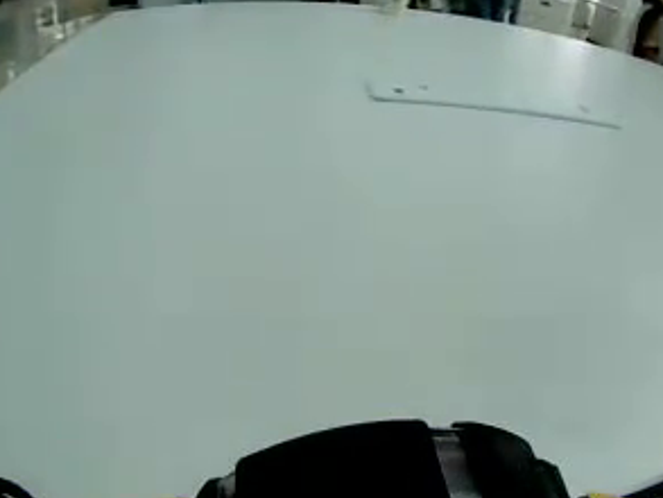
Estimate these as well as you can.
Query: Tell me which of the spot at pixel (293, 100) and the spot at pixel (21, 397) is more distant from the lens.
(A) the spot at pixel (21, 397) (B) the spot at pixel (293, 100)
Result: (B)
Query: The spot at pixel (548, 150) closer than 80 centimeters to the lens?
(A) No (B) Yes
Result: (B)
Query: depth from camera for the spot at pixel (578, 363)
(A) 20.1 centimeters (B) 34.9 centimeters
Result: (A)
Query: Does the spot at pixel (270, 234) lie farther from the camera than the spot at pixel (191, 66)?
(A) Yes (B) No
Result: (B)
